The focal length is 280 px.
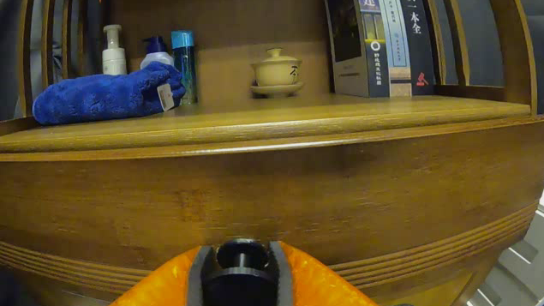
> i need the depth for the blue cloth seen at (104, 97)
281 mm.
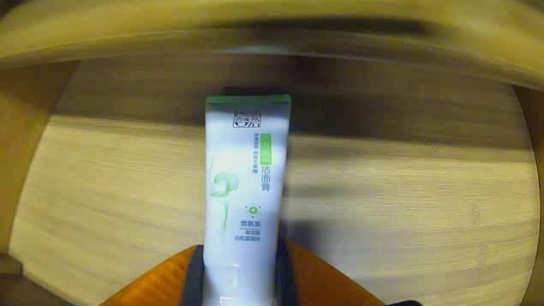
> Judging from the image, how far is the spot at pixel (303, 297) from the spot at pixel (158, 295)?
57 mm.
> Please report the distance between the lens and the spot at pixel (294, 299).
93 mm.
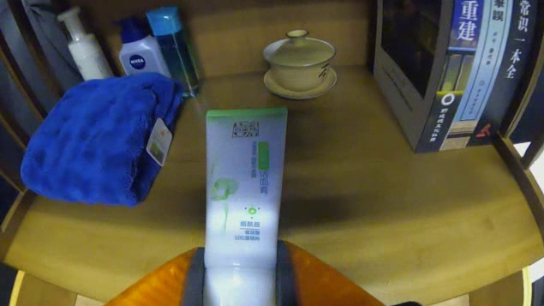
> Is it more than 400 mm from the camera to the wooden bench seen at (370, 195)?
No.
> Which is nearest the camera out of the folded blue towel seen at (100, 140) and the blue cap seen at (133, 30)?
The folded blue towel.
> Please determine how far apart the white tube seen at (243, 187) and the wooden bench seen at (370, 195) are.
140 mm.
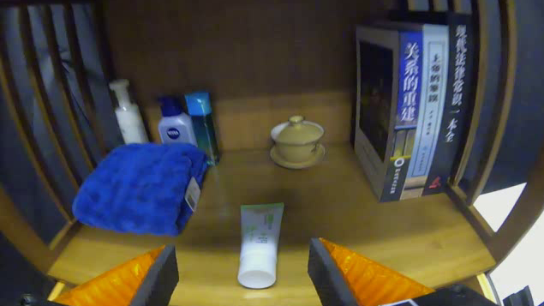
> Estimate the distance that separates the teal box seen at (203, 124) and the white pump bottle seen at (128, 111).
145 mm.
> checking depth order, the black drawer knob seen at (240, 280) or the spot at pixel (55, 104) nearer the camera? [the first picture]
The black drawer knob seen at (240, 280).
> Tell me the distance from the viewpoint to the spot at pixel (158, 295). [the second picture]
92 mm.
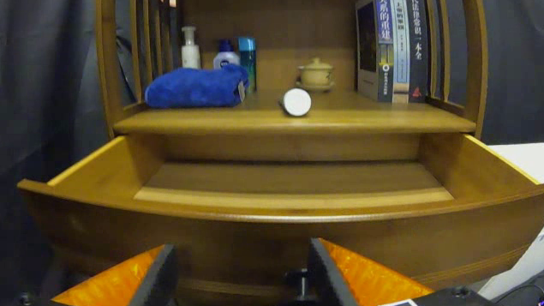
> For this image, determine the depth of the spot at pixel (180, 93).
457 mm.
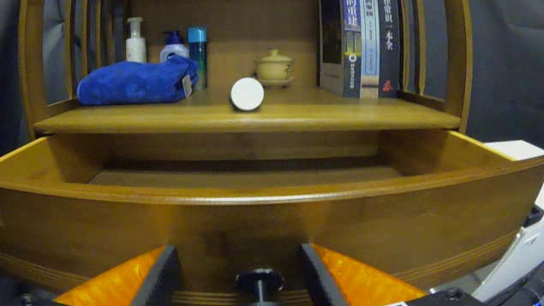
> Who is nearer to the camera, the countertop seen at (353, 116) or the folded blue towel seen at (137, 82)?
The countertop.
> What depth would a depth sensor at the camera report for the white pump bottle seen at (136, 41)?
516 mm.
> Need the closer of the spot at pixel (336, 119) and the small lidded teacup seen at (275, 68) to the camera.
The spot at pixel (336, 119).
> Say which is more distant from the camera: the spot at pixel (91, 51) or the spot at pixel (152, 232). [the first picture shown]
The spot at pixel (91, 51).
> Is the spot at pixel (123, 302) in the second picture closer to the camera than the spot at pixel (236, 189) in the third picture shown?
Yes.
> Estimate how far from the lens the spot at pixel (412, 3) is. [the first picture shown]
317 mm.
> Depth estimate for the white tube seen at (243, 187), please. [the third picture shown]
133 mm.
